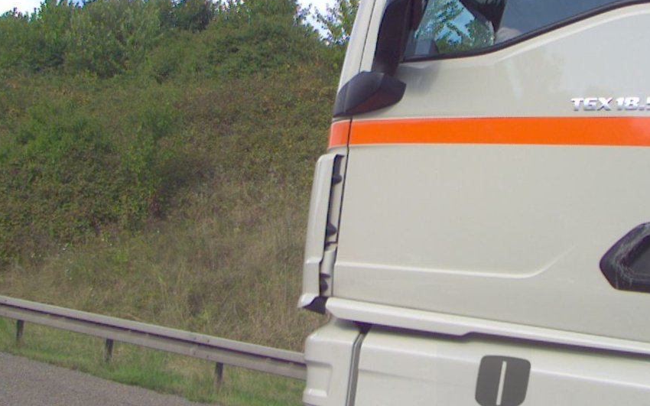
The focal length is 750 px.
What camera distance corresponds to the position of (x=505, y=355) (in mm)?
2254

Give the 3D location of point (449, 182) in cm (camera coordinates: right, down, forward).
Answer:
(39, -6, 243)

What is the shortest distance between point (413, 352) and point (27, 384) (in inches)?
282

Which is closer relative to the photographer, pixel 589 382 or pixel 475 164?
pixel 589 382

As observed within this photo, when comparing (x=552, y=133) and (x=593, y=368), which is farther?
(x=552, y=133)

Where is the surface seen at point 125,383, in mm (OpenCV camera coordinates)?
(-2624, 2265, 9634)

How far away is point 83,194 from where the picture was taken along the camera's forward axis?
1958 cm

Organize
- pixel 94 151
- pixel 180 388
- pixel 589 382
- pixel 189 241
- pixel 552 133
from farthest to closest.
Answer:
1. pixel 94 151
2. pixel 189 241
3. pixel 180 388
4. pixel 552 133
5. pixel 589 382

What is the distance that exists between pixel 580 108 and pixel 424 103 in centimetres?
48

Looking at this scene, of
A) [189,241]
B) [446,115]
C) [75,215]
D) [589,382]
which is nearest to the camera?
[589,382]

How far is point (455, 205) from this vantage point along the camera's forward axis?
2.41 metres

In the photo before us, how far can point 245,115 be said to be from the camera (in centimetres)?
2445

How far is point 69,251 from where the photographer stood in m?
16.3

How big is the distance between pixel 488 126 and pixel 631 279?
619 mm

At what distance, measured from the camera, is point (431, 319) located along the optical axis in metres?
2.37

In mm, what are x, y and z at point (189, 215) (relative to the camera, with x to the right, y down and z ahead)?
(-3535, 316, 19580)

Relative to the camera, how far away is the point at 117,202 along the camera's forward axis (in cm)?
1941

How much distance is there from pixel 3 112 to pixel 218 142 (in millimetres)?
11932

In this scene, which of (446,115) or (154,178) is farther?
(154,178)

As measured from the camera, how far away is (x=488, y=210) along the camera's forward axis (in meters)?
2.35

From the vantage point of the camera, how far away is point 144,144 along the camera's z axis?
19.0 meters

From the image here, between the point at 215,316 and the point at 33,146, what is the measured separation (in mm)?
9952

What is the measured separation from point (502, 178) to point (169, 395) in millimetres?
7339
